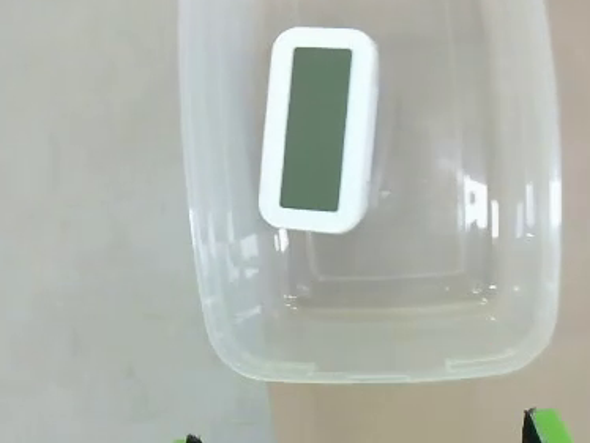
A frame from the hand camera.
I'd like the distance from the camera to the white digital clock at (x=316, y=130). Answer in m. 0.375 m
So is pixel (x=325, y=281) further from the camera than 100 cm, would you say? no
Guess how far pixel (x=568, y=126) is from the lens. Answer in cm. 37.9 cm
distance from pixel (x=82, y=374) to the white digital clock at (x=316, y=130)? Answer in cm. 137.4 cm
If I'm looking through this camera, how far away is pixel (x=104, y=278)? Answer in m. 1.459 m
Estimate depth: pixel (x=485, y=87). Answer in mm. 394 mm
